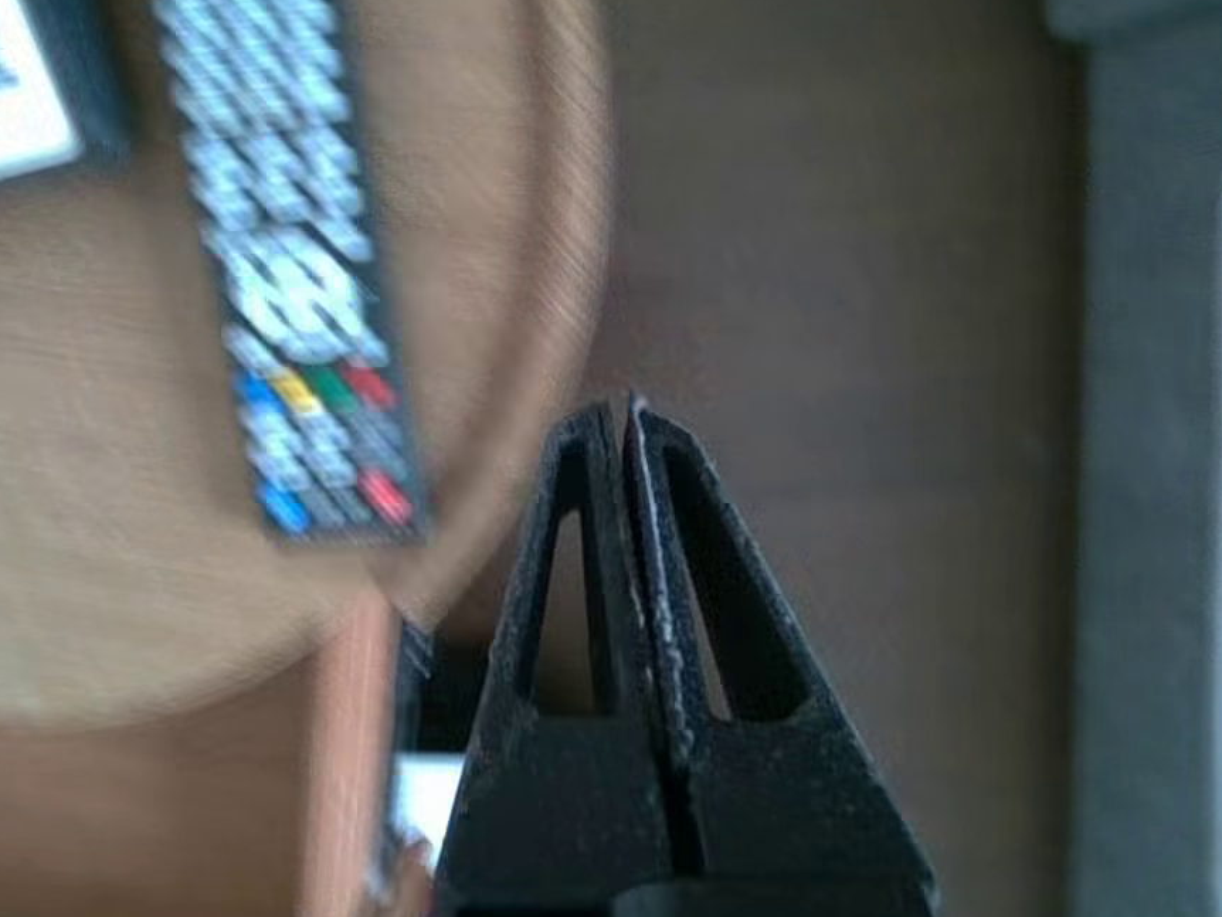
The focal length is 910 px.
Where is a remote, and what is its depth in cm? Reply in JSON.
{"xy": [245, 10], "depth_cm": 24.8}
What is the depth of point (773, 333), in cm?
82.7
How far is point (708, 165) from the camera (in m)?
0.808
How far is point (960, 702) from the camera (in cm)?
89.7
